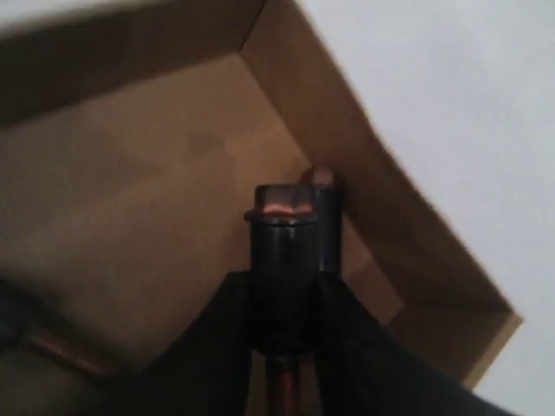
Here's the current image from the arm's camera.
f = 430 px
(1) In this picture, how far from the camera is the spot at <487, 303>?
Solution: It's roughly 142 mm from the lens.
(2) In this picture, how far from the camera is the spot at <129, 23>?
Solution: It's roughly 125 mm from the lens.
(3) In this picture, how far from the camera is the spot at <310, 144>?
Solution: It's roughly 175 mm from the lens.
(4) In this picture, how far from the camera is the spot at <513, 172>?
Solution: It's roughly 243 mm from the lens.
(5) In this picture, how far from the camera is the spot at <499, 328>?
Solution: It's roughly 135 mm from the lens.
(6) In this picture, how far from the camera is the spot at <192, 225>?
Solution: It's roughly 157 mm from the lens.
